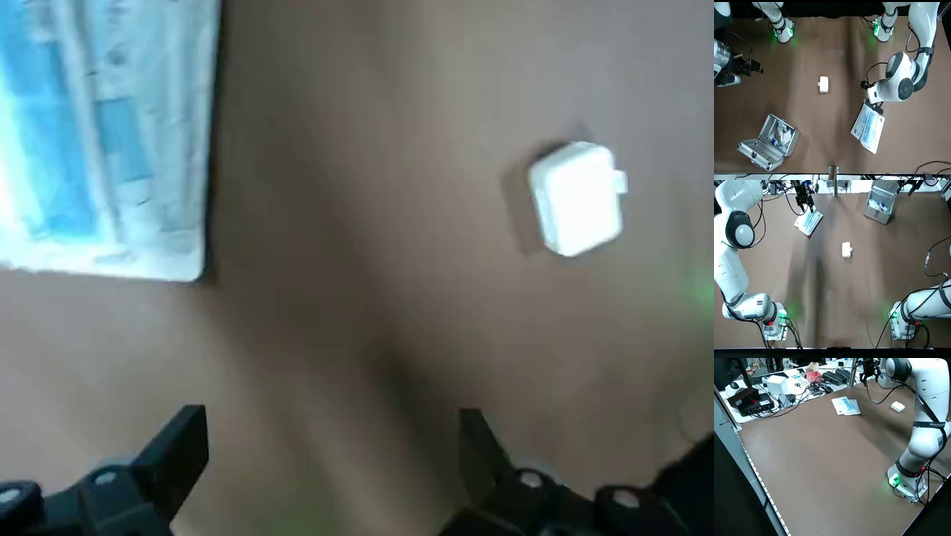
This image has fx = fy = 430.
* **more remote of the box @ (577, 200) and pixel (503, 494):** the box @ (577, 200)
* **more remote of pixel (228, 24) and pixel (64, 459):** pixel (64, 459)
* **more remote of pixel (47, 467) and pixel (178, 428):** pixel (47, 467)
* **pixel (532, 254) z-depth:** 0.50 m
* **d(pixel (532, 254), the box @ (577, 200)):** 0.08 m
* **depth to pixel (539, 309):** 0.53 m
